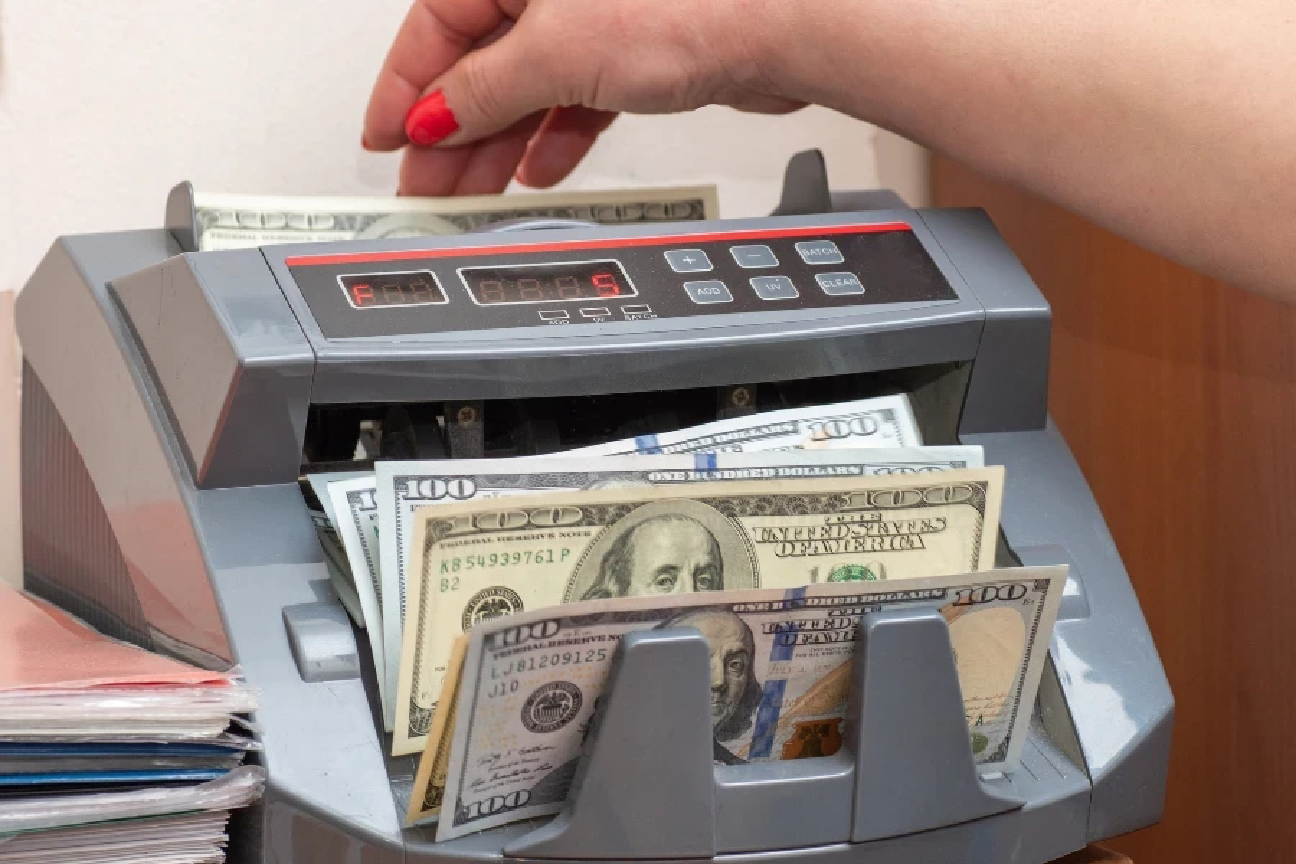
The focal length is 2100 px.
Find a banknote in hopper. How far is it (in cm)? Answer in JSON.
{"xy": [749, 683], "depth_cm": 54.1}
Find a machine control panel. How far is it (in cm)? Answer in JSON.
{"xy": [614, 280], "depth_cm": 61.8}
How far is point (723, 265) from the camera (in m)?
0.634
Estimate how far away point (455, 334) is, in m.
0.580
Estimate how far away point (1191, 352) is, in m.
0.752
